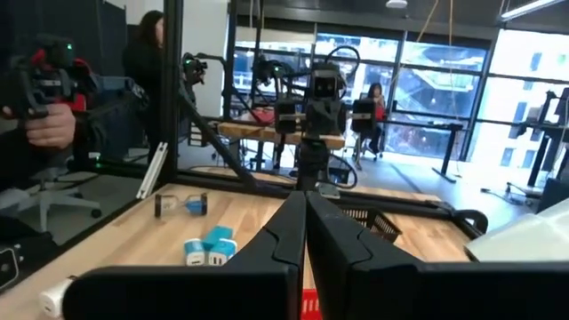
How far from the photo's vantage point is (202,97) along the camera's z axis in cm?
256.2

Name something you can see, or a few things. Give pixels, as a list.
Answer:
- person (146, 53)

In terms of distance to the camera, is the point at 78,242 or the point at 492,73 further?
the point at 492,73

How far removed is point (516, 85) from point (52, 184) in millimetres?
5293

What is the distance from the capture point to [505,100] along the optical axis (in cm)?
386.7

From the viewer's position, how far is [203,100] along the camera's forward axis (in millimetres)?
2565

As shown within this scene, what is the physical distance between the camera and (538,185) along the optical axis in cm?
326.0

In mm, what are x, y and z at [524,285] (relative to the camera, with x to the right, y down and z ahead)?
(30, 16, 36)

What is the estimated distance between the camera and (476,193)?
10.988ft

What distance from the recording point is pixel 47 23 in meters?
2.36

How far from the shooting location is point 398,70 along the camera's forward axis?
151.97 inches

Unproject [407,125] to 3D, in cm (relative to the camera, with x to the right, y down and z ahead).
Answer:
(174.2, -44.1, 403.4)

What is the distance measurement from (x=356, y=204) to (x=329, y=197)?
0.07 metres

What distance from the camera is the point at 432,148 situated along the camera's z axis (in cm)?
406.6

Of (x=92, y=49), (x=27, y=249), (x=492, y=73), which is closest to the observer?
(x=27, y=249)

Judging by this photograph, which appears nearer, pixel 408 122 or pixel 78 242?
pixel 78 242

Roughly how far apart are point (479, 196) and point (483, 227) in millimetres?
3156

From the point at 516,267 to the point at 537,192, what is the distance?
13.826 ft
